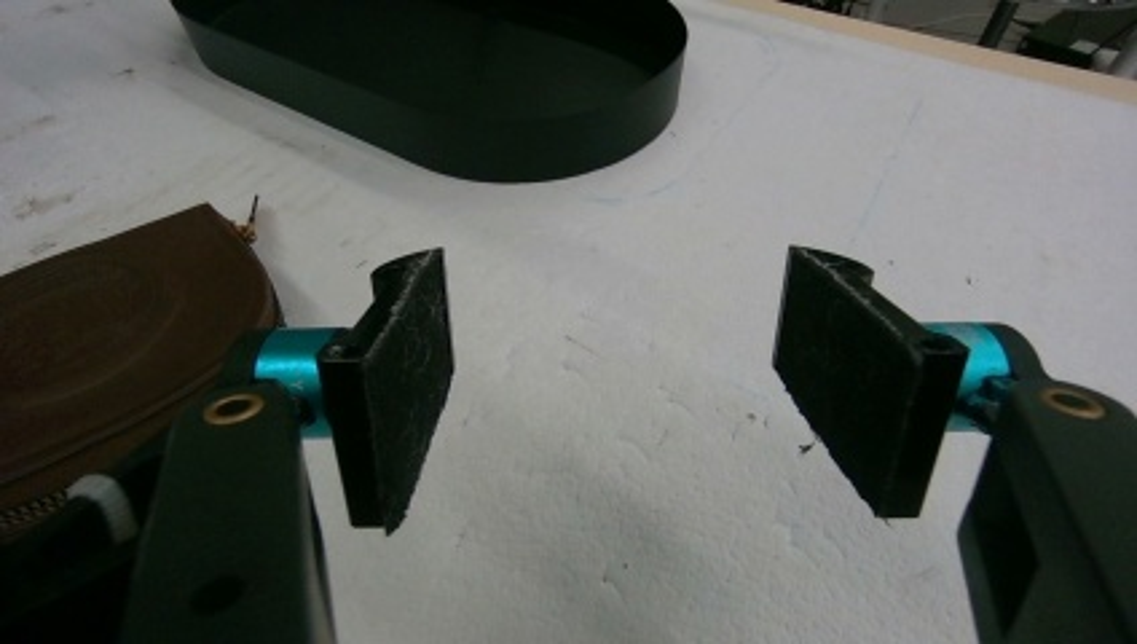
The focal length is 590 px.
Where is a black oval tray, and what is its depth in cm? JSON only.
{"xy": [508, 89], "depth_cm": 29.2}
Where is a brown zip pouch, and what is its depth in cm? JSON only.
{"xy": [127, 312], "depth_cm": 16.5}
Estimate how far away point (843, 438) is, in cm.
8.9
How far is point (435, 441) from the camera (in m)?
0.166
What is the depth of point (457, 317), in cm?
19.6
